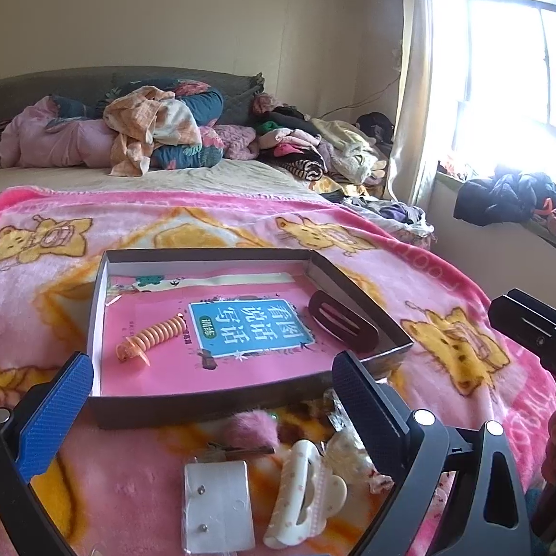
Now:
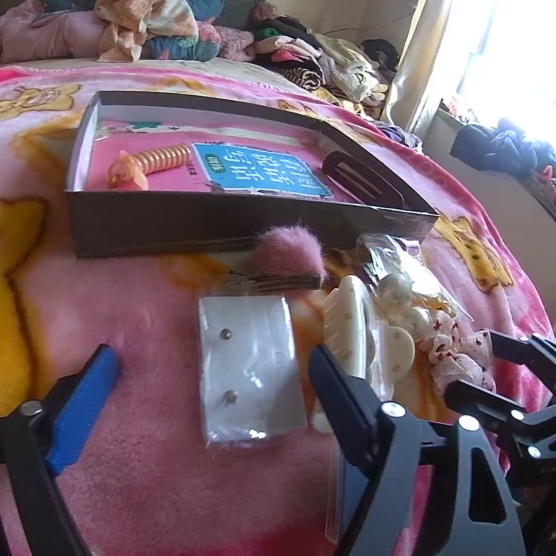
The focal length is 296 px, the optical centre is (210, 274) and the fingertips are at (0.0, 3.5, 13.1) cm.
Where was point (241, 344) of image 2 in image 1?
[210, 497]
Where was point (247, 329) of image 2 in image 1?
[215, 487]
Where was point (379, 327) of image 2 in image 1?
[322, 477]
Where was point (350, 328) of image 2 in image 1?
[292, 485]
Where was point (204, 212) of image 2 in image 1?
[190, 403]
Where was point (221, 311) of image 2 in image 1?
[199, 475]
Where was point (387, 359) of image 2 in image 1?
[324, 501]
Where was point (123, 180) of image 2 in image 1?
[130, 357]
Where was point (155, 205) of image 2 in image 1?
[154, 403]
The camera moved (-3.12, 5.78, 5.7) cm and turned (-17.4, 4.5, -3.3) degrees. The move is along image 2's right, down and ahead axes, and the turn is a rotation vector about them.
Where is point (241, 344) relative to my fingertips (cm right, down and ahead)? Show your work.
Match in image 1: (210, 497)
Lens distortion: significant, but it mostly cancels in the depth
With the camera's turn undone = (210, 497) rotated by (17.4, -4.5, 3.3) degrees = (180, 379)
Parallax in x = 180 - 241 = -61 px
Pixels from centre = 180 - 210 = -30 px
Depth = (focal length * move right - pixels from centre * move ahead) / parallax = (296 * (-3.12) - (-30) * 5.7) / (-61) = (-923.52 - (-171)) / (-61) = -752.52 / (-61) = 12.3 cm
Right of the camera = (x - centre x) * depth / focal length = (241 - 210) * 12.3 / 296 = 1.3 cm
Down from the camera = (y - centre y) * depth / focal length = (344 - 274) * 12.3 / 296 = 2.9 cm
From the fingertips = (right, down, depth) - fingertips = (1.3, 2.9, 12.3) - (0.0, 3.5, 13.1) = (1.3, -0.6, -0.8) cm
Between the fingers? yes
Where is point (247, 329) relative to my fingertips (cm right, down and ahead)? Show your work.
Match in image 1: (215, 487)
Lens distortion: significant, but it mostly cancels in the depth
With the camera's turn undone = (215, 487) rotated by (17.4, -4.5, 3.3) degrees = (184, 372)
Parallax in x = 184 - 247 = -63 px
Pixels from centre = 184 - 210 = -26 px
Depth = (focal length * move right - pixels from centre * move ahead) / parallax = (296 * (-3.12) - (-26) * 5.7) / (-63) = (-923.52 - (-148.2)) / (-63) = -775.32 / (-63) = 12.3 cm
Right of the camera = (x - centre x) * depth / focal length = (247 - 210) * 12.3 / 296 = 1.5 cm
Down from the camera = (y - centre y) * depth / focal length = (329 - 274) * 12.3 / 296 = 2.3 cm
From the fingertips = (right, down, depth) - fingertips = (1.5, 2.3, 12.3) - (0.0, 3.5, 13.1) = (1.5, -1.2, -0.8) cm
Between the fingers? maybe
